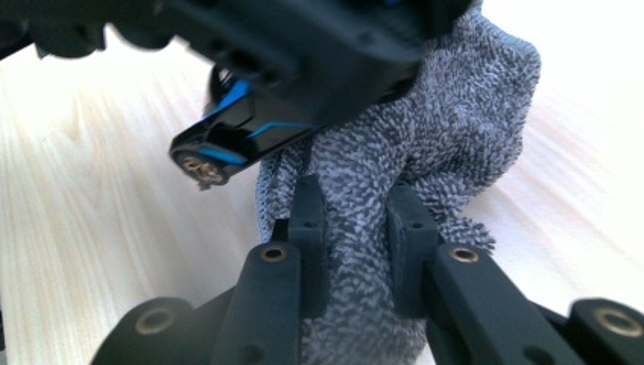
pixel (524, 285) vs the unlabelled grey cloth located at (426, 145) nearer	The unlabelled grey cloth located at (426, 145).
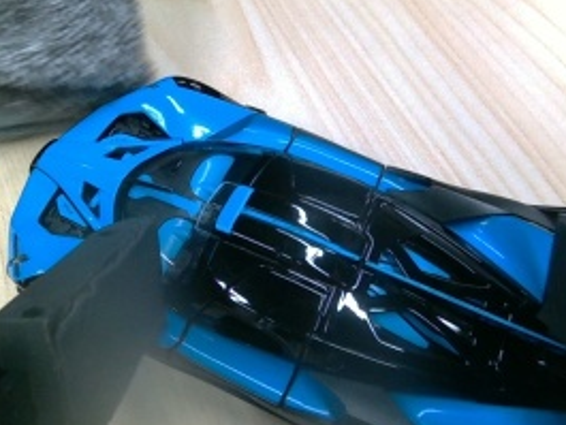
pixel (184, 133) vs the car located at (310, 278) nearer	The car located at (310, 278).
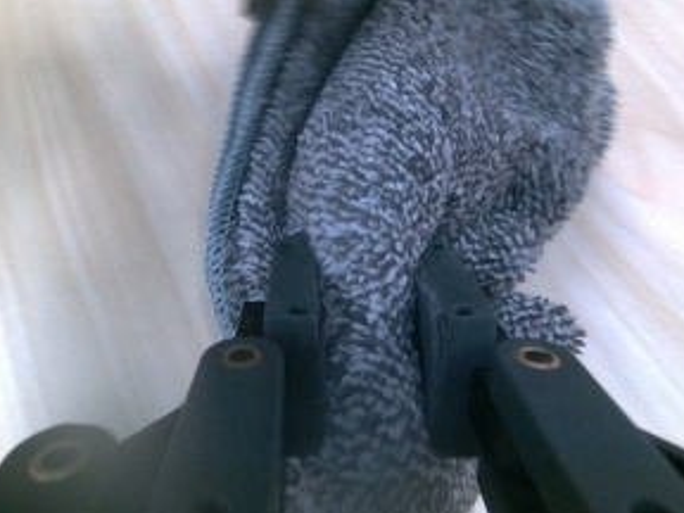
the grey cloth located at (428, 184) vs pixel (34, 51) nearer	The grey cloth located at (428, 184).
